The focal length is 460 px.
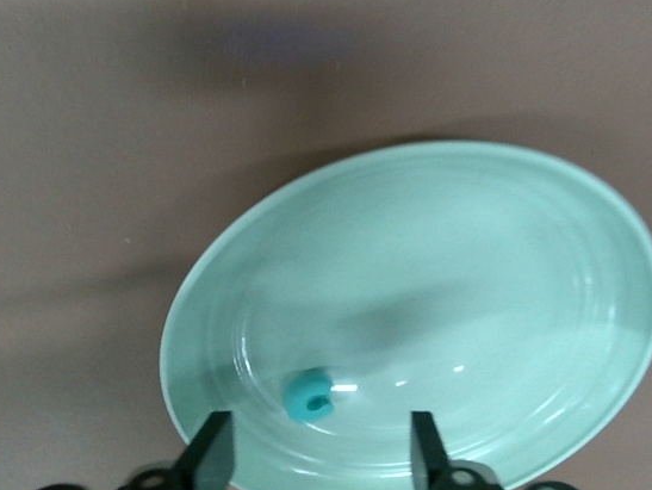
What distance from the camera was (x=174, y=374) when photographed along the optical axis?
0.563ft

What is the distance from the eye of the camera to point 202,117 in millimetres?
151

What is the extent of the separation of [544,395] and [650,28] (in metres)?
0.157

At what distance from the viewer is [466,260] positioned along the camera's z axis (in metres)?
0.179

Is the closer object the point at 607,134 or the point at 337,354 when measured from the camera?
the point at 607,134

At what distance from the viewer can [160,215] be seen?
166 mm

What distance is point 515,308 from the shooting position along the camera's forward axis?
0.630ft

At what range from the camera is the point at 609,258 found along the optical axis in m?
0.169

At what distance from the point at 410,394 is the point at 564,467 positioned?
128 mm

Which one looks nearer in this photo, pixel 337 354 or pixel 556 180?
pixel 556 180

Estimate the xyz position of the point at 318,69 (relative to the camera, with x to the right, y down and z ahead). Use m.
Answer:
(-0.002, -0.055, 0.145)

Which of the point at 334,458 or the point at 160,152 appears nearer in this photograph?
the point at 160,152

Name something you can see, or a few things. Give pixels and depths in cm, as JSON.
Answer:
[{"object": "green plate", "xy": [466, 265], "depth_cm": 18.0}]

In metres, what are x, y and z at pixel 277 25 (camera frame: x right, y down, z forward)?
(-0.014, -0.065, 0.139)

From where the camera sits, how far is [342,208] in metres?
0.163

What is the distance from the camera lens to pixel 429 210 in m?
0.167

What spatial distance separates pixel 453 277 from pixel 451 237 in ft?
0.061

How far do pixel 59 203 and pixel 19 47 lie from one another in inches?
1.92
